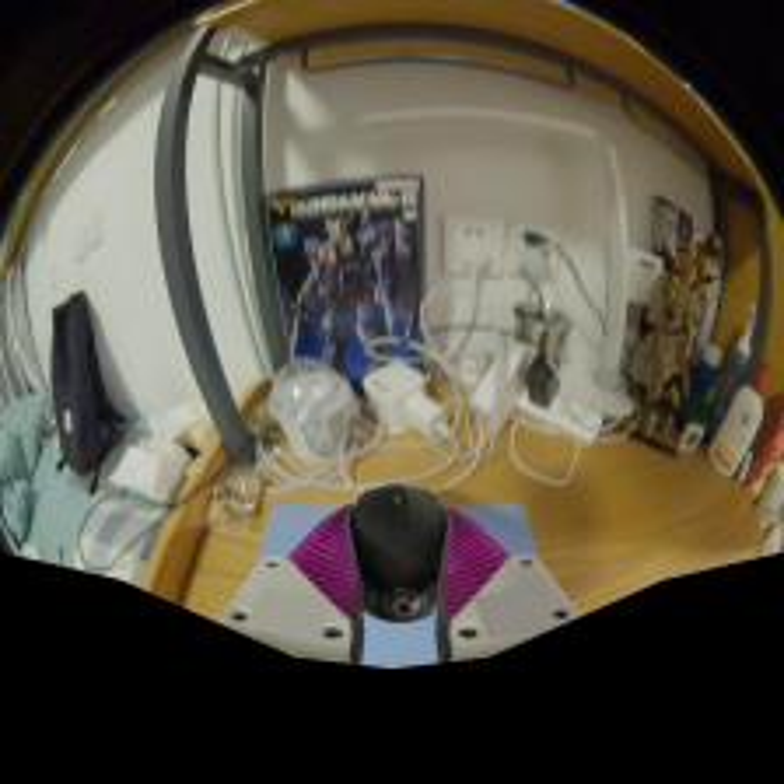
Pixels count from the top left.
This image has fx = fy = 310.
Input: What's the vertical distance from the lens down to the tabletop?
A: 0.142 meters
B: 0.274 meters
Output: B
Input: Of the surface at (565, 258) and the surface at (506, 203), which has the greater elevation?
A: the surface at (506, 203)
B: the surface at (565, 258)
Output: A
